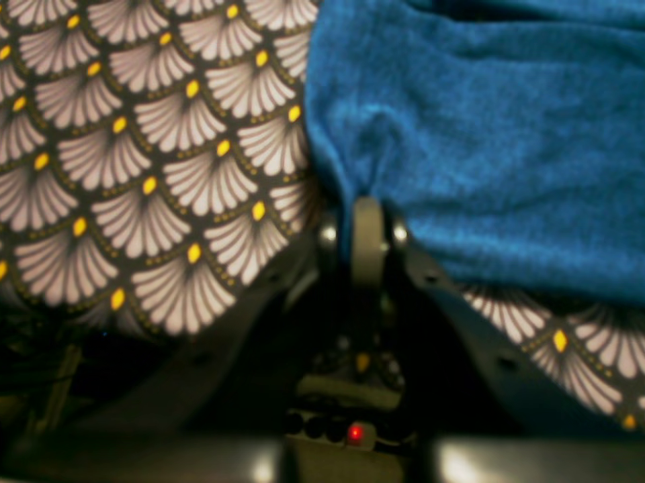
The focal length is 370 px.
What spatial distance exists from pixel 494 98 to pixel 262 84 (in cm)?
8.5

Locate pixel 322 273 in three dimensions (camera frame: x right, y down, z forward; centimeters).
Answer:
(0.0, 0.8, 9.1)

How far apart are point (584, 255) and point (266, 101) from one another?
0.402 ft

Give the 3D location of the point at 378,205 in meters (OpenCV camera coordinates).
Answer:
(0.016, -0.010, 0.105)

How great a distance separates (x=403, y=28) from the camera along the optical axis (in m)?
0.13

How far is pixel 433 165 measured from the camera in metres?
0.12

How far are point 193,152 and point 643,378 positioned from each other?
0.17 m

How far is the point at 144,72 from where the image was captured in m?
0.14

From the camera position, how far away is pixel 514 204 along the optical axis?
0.368 feet

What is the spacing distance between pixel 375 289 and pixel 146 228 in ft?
0.27

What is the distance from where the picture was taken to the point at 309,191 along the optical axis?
0.421 feet

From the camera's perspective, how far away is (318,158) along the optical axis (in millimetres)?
115

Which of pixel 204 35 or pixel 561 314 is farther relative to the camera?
pixel 204 35

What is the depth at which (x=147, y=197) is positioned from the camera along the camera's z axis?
0.430 feet

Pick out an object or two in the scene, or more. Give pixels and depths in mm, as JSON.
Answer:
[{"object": "T-shirt", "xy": [555, 133], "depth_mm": 119}]

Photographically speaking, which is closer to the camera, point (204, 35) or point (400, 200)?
point (400, 200)

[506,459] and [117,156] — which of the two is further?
[117,156]

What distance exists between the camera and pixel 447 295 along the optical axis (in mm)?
77
